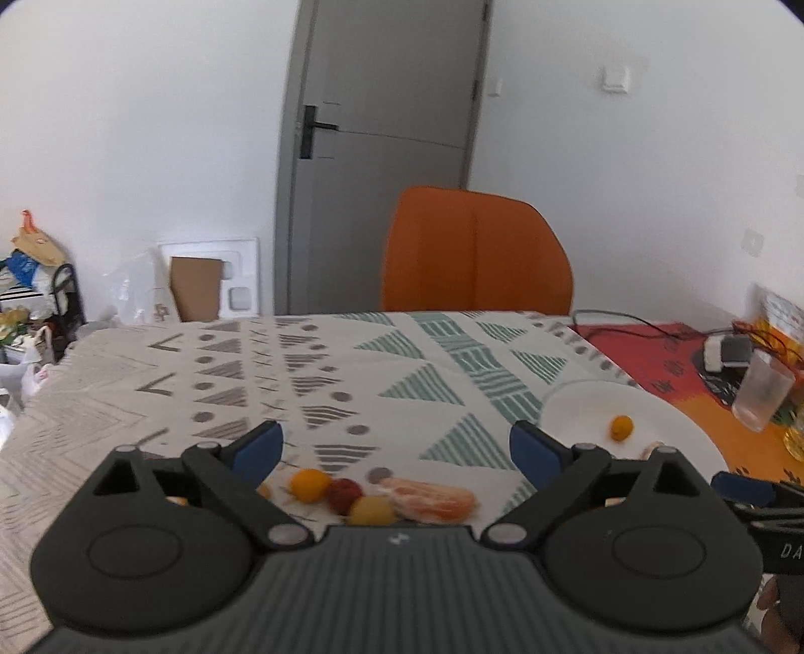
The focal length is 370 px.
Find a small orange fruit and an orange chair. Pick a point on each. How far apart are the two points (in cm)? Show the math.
Small orange fruit: pixel (308, 484), depth ≈ 22.5 cm
Orange chair: pixel (475, 252), depth ≈ 80.7 cm
Gap in the image plane ≈ 36.4 cm
Depth gap = 80.7 - 22.5 = 58.2 cm
Distance = sqrt(gap in the image plane^2 + depth gap^2) = sqrt(36.4^2 + 58.2^2) = 68.6 cm
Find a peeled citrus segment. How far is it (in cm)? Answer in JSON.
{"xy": [432, 498], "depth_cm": 22.5}
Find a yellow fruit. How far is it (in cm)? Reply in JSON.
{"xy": [371, 511], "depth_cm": 20.9}
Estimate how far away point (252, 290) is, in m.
1.558
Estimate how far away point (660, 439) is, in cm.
29.8
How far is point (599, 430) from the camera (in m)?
0.314
